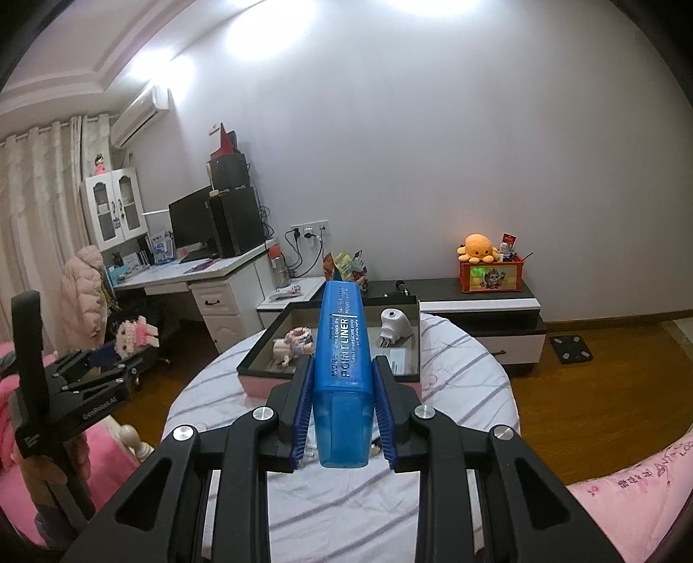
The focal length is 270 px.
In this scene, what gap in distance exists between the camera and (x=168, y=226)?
1946 mm

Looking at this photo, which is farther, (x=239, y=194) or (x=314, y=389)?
(x=239, y=194)

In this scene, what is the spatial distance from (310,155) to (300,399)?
1.55 metres

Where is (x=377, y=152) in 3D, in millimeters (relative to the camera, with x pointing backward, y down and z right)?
(-1275, -773, 195)

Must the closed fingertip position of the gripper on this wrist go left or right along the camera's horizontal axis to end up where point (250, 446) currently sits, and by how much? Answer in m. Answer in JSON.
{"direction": "left", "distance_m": 0.025}

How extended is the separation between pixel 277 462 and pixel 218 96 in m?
2.09

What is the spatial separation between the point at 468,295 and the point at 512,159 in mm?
786

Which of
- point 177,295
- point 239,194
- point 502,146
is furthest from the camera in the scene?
point 177,295

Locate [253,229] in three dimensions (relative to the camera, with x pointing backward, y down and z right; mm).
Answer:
(-1511, -407, -527)

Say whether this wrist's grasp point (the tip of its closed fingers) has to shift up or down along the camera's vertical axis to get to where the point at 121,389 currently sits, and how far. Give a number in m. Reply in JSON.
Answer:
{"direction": "down", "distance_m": 0.033}

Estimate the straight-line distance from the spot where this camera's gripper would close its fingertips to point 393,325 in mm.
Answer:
343

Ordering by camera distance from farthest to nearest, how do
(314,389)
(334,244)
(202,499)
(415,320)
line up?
(334,244)
(415,320)
(314,389)
(202,499)

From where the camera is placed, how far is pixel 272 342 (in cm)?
50.1

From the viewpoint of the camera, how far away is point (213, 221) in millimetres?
1339

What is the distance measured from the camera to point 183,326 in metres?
2.45

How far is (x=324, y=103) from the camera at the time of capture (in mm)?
1215

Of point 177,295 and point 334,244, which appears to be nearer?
point 334,244

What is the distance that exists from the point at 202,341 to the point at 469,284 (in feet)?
6.88

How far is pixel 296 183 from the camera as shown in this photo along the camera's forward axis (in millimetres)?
1475

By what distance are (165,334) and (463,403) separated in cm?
264.4

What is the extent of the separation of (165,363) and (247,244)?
1333 millimetres

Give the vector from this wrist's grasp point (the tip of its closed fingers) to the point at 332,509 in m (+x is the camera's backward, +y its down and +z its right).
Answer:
(-0.087, 0.187, -0.010)

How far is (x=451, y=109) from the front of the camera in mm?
1050

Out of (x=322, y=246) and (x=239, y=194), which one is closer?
(x=239, y=194)

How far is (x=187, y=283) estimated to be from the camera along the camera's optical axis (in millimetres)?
1330

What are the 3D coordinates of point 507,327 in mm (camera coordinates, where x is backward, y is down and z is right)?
(-1097, 144, 793)

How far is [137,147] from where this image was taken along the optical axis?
65.93 inches
